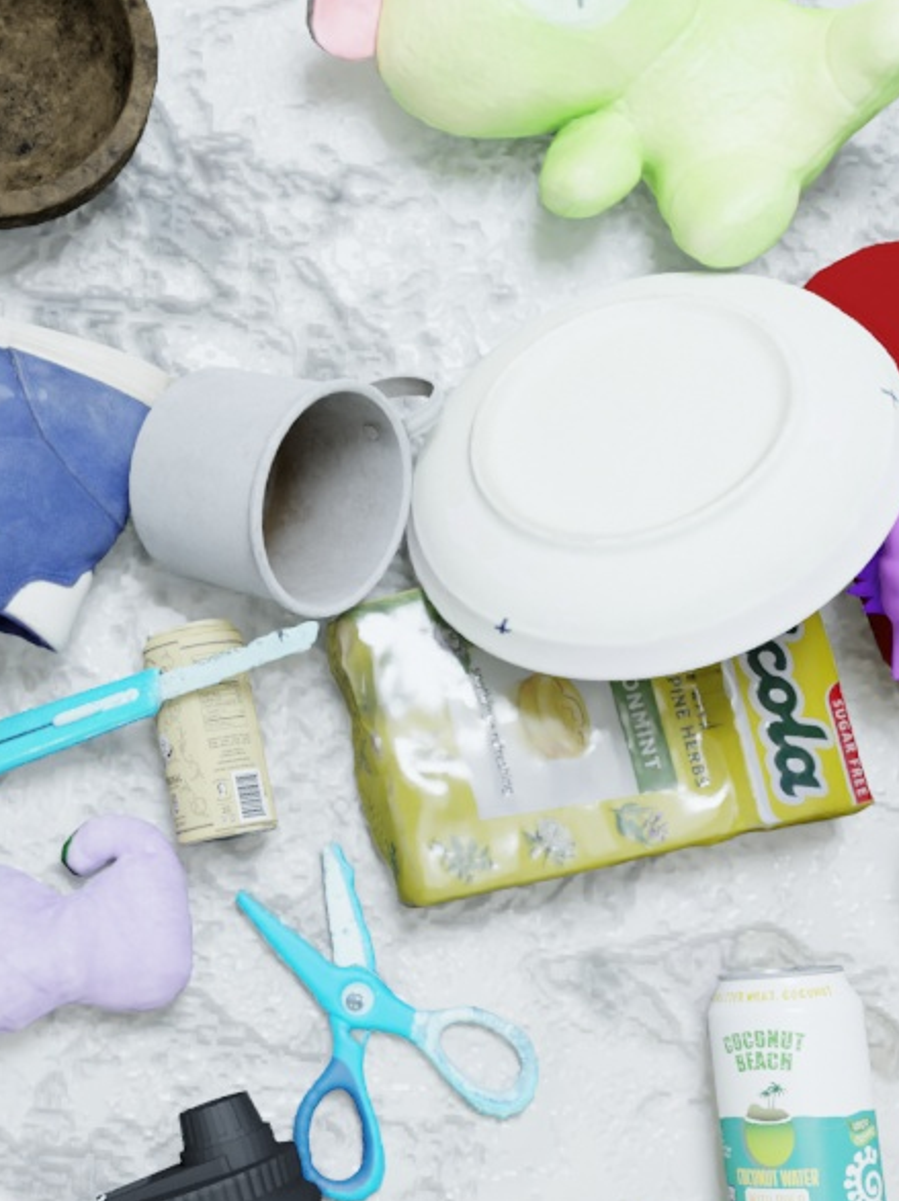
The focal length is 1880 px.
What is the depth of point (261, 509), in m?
0.652
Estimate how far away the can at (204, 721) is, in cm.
70.3
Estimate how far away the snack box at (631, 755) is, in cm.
70.2
